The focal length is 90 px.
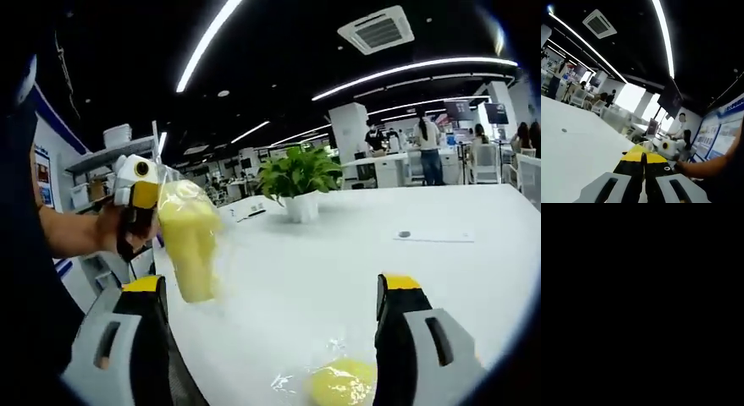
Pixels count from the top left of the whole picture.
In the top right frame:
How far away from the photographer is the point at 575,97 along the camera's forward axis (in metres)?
2.15

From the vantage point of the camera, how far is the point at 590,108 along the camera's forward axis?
2.63m

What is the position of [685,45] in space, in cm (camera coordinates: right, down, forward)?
(98.5, -134.5, 162.7)

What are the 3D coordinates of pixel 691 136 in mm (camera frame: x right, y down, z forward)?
(2260, 1575, 3422)

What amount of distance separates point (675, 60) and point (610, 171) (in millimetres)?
2741

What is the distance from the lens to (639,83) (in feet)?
16.13

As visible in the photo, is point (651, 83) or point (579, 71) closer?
point (579, 71)

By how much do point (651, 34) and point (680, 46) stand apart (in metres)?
0.80

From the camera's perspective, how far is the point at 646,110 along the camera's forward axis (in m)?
4.73

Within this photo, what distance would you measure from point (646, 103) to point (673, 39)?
363.1 cm

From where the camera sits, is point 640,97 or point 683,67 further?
point 640,97

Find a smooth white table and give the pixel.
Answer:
(555, 152)

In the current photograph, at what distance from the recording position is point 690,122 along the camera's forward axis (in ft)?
12.32

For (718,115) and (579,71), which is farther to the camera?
(579,71)

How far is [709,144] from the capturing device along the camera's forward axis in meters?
1.69

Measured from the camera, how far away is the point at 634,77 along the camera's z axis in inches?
181.19

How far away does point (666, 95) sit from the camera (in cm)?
98.7

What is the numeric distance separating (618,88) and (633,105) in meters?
1.54
